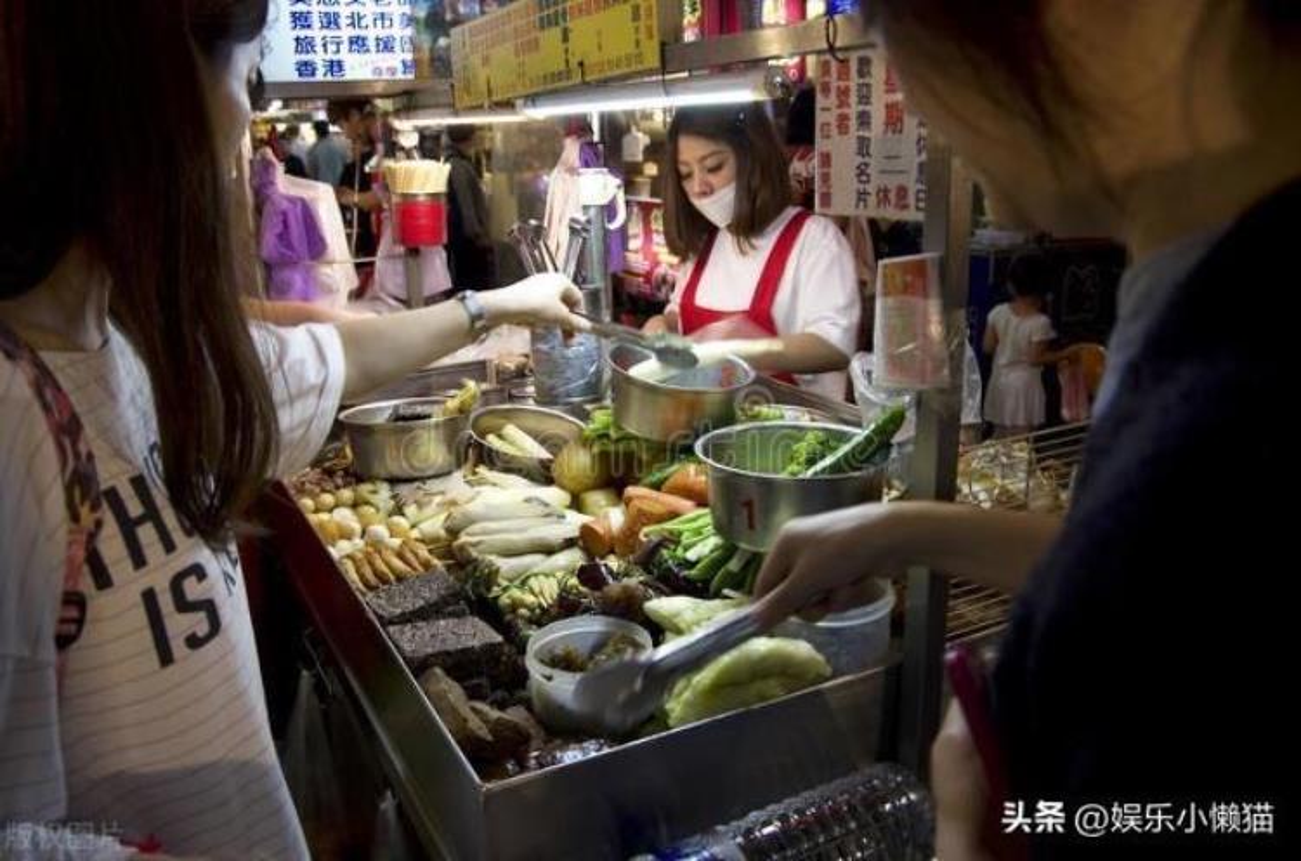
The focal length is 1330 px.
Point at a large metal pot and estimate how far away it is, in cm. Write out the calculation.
Location: (764, 483)
Opposite edges: (710, 483), (883, 476)
Span in pixels = sqrt((883 - 710)**2 + (483 - 476)**2) = 173 px
Real span ~ 21.6 cm
Distance from the camera = focal length * real span / span in pixels = 1330 * 21.6 / 173 = 166.1 cm
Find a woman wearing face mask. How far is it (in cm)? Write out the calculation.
Location: (755, 250)
Opposite edges: (689, 108), (828, 396)
Span in pixels = sqrt((828 - 689)**2 + (396 - 108)**2) = 320 px
Real span ~ 69.1 cm
Distance from the camera = focal length * real span / span in pixels = 1330 * 69.1 / 320 = 287.2 cm
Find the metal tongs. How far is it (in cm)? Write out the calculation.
Location: (653, 674)
Opposite edges: (580, 716), (755, 615)
Span in pixels = sqrt((755 - 580)**2 + (716 - 615)**2) = 202 px
Real span ~ 19.3 cm
Distance from the camera = focal length * real span / span in pixels = 1330 * 19.3 / 202 = 127.1 cm
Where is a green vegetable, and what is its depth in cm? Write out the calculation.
Location: (745, 679)
Opposite edges: (665, 707), (821, 655)
Span in pixels = sqrt((821 - 665)**2 + (707 - 655)**2) = 164 px
Real span ~ 19.5 cm
Distance from the camera = focal length * real span / span in pixels = 1330 * 19.5 / 164 = 158.1 cm
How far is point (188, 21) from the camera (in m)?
1.134
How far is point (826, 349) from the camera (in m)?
2.722
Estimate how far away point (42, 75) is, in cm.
107.7
